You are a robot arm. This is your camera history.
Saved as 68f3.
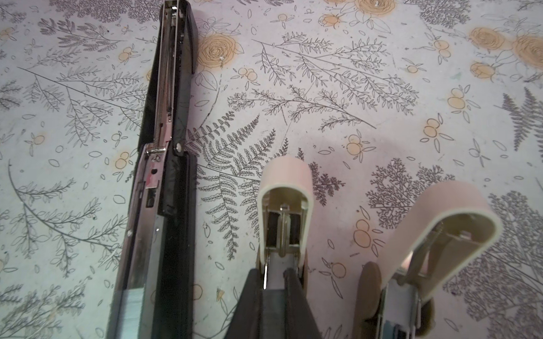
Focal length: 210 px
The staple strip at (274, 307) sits 9 cm from the camera.
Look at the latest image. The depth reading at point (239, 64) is 19 cm.
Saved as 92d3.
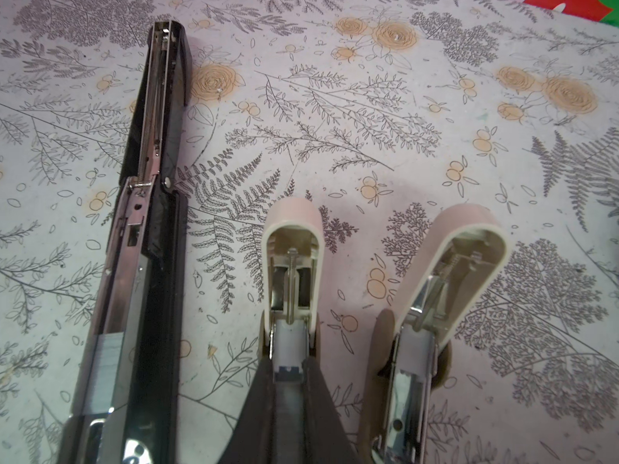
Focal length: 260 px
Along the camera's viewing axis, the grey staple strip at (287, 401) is 9 cm out.
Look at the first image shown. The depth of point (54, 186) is 16 cm.
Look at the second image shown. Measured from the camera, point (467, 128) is 20 cm away.
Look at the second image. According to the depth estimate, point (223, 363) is 13 cm from the camera.
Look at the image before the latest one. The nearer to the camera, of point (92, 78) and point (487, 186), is point (487, 186).
